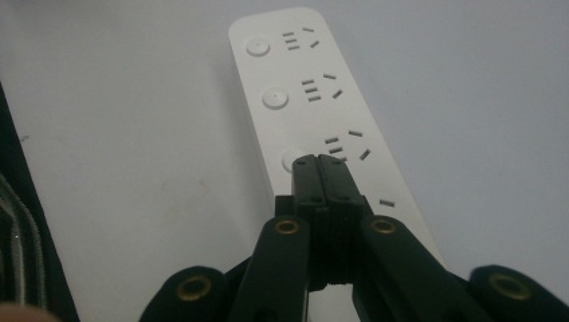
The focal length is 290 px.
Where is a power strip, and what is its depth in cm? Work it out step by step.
Position in the image: (310, 116)
Opposite edges: (265, 176), (375, 122)
Apparent size = √((375 - 265)² + (176 - 122)²) = 123 px
Actual size ≈ 6.9 cm
Depth = focal length × actual size / apparent size = 290 × 6.9 / 123 = 16.3 cm
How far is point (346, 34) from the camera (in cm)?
24.0
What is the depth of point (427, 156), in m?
0.193
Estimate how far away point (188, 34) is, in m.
0.236
